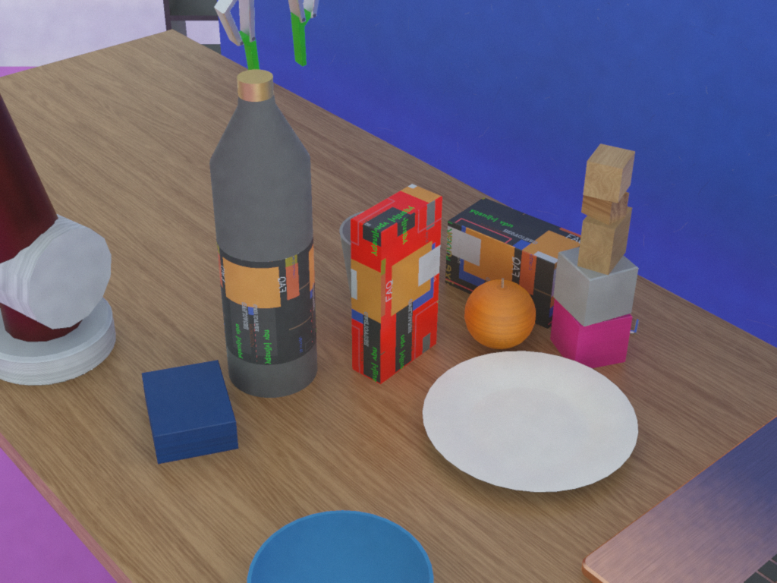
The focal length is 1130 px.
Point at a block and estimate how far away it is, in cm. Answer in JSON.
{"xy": [603, 243], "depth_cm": 104.5}
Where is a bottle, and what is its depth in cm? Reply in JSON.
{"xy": [265, 245], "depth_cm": 98.4}
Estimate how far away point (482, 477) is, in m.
0.971
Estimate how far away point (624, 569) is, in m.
0.891
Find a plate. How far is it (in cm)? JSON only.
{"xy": [530, 421], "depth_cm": 105.0}
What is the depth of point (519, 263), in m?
1.161
